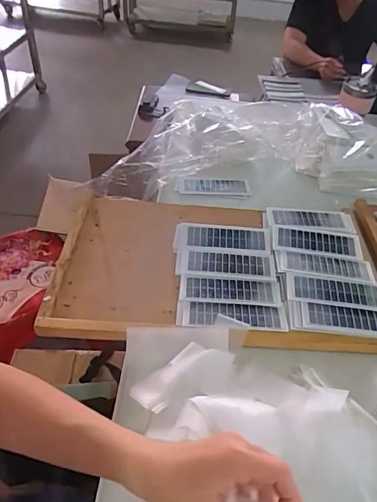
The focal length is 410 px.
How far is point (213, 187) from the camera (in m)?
0.82
